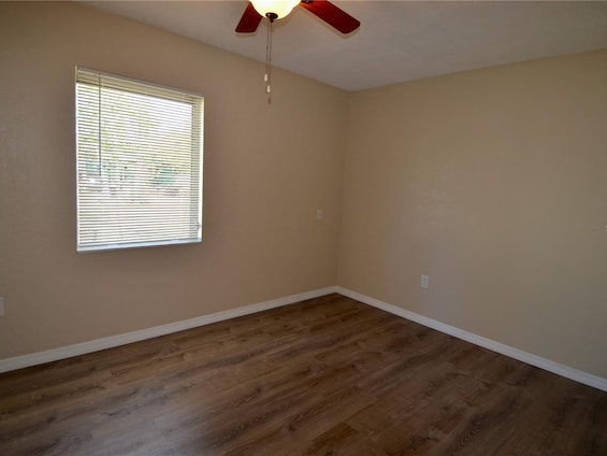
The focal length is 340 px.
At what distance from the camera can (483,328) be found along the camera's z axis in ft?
10.4

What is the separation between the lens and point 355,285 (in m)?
4.27

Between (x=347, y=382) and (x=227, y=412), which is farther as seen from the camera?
(x=347, y=382)

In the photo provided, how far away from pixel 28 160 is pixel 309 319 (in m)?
2.67

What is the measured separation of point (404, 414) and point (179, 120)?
2.77m

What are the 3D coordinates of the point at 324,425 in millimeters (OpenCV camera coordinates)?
(125, 1154, 2007)

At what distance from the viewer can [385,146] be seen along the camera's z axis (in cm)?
387

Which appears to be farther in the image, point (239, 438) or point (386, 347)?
point (386, 347)

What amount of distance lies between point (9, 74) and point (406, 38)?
2.72m

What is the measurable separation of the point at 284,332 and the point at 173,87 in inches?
92.1

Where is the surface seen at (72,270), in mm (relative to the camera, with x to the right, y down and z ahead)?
(-1701, 312, 2505)

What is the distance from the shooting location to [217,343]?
9.54ft

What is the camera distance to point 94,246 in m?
2.57

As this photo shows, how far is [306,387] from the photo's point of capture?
93.1 inches

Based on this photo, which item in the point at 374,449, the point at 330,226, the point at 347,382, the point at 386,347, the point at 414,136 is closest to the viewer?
the point at 374,449

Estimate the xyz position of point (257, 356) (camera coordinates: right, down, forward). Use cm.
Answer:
(-37, 103, 274)

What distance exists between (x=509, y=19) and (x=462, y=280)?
2.14 metres

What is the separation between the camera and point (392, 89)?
12.3ft

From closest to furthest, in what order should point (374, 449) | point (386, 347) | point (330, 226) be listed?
point (374, 449) → point (386, 347) → point (330, 226)

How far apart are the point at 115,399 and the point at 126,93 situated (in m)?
2.15

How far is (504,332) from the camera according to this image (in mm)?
3041

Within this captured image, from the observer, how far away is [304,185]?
3.91m

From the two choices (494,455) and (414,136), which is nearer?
(494,455)
